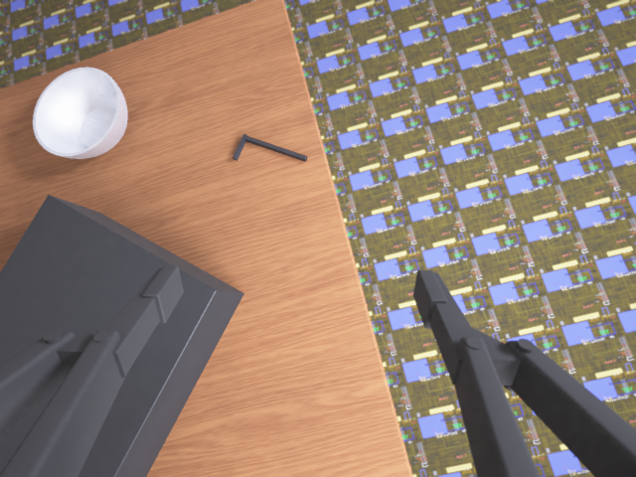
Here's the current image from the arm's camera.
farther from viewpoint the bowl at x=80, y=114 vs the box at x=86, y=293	bowl
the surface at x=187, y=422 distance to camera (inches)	12.0
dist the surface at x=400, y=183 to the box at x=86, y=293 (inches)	39.5
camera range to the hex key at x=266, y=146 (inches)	13.3
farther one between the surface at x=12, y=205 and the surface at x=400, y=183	surface at x=400, y=183
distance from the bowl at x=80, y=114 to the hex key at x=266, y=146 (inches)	8.2
